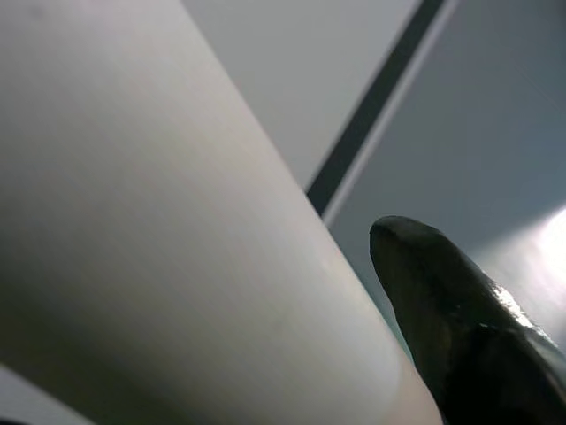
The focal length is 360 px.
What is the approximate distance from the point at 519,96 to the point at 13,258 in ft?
3.42

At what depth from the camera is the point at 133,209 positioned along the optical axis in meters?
0.05

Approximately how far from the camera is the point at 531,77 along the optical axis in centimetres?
86.0

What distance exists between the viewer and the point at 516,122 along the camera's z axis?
0.85 meters

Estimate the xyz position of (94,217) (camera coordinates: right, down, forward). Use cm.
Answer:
(-2.5, 0.1, 4.6)

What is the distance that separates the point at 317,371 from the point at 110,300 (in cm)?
3.5

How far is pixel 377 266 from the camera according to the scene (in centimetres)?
9.3

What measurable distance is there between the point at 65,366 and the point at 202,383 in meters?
0.02

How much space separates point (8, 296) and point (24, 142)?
0.02 meters

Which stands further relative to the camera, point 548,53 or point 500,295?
point 548,53

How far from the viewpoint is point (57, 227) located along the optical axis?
4.5 cm

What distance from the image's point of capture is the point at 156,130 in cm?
4.9

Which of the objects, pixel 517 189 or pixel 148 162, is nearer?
pixel 148 162

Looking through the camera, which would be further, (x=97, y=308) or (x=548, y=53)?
(x=548, y=53)

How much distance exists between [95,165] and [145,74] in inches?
0.57

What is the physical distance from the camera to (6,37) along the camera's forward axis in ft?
0.14

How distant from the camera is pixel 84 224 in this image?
4.6 centimetres

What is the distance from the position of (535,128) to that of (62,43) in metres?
1.05

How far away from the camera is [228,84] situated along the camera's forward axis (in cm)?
6.4

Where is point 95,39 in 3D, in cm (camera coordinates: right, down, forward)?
(-2.5, -2.2, 4.6)

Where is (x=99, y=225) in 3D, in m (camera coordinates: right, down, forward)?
(-0.024, 0.002, 0.047)
